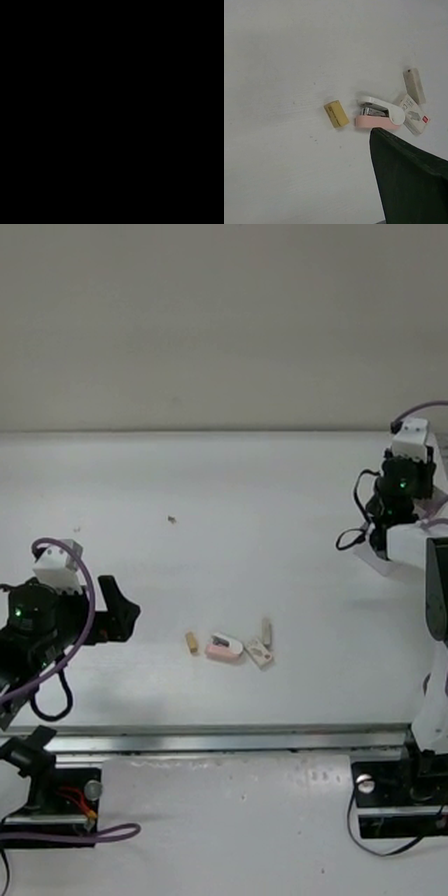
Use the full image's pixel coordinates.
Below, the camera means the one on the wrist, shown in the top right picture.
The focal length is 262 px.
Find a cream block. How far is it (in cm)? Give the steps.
Pixel: (414, 85)
Edge pixels: (409, 69), (419, 105)
Size in the image = sqrt((419 - 409)**2 + (105 - 69)**2) = 37 px
True size ~ 5.4 cm
Distance = focal length * true size / size in the image = 262 * 5.4 / 37 = 38.2 cm
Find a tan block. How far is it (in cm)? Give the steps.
Pixel: (335, 114)
Edge pixels: (330, 102), (342, 126)
Size in the image = sqrt((342 - 330)**2 + (126 - 102)**2) = 27 px
True size ~ 3.3 cm
Distance = focal length * true size / size in the image = 262 * 3.3 / 27 = 32.0 cm
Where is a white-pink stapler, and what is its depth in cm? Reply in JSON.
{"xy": [381, 112], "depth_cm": 34.4}
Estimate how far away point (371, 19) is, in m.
0.388
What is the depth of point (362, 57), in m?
0.371
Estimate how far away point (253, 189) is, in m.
0.291
